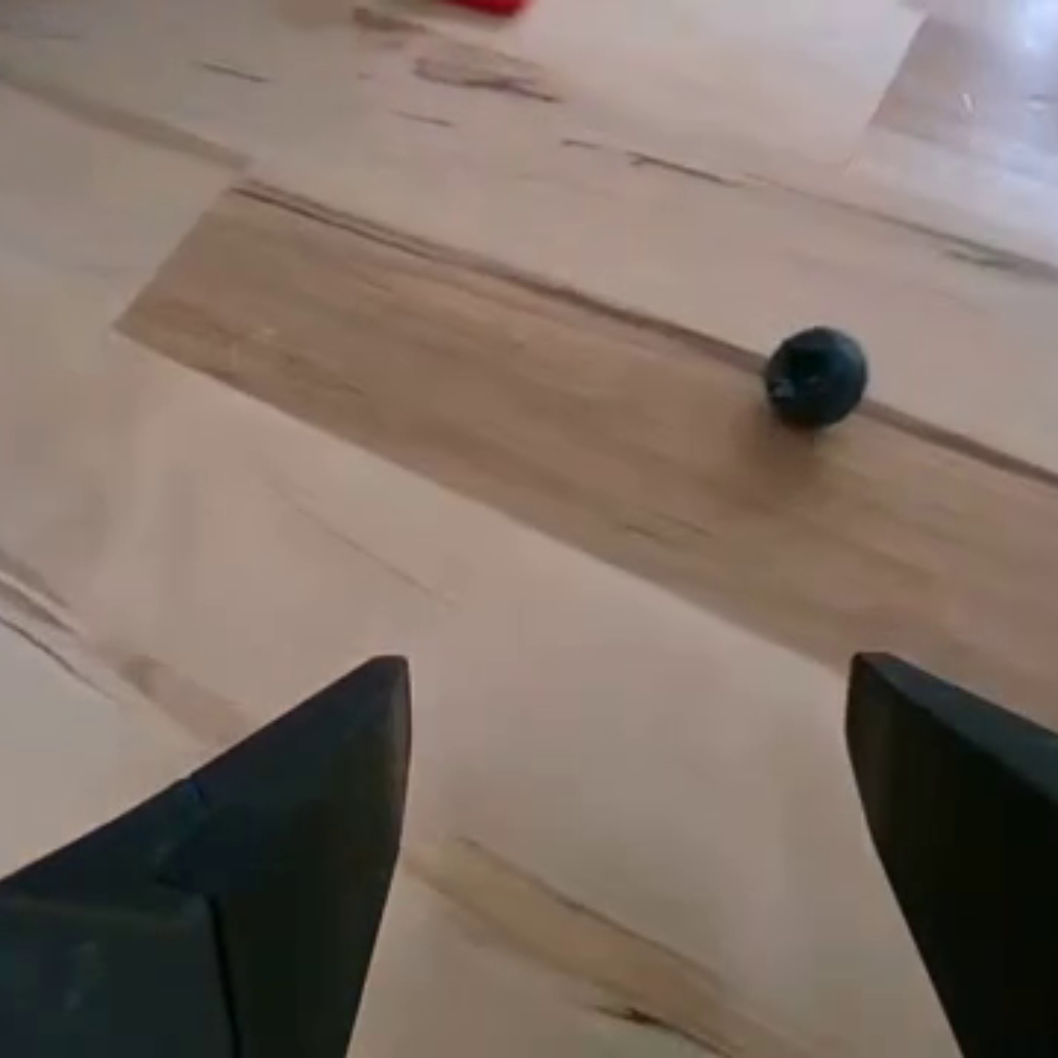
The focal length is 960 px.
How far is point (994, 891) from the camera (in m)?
0.076
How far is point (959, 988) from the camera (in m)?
0.083
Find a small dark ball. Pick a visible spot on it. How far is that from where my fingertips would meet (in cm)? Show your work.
Where the fingertips would meet: pixel (644, 694), depth ≈ 10.9 cm
Small dark ball: pixel (815, 377), depth ≈ 14.1 cm
Ahead = object depth − fingertip depth = 14.1 − 10.9 = 3.2 cm
Right of the fingertips ≈ 2.9 cm
Down from the fingertips ≈ -4.1 cm
Straight-line distance = √(ahead² + right² + down²) = √(3.2² + 2.9² + (-4.1)²) = 6.0 cm
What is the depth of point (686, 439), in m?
0.149
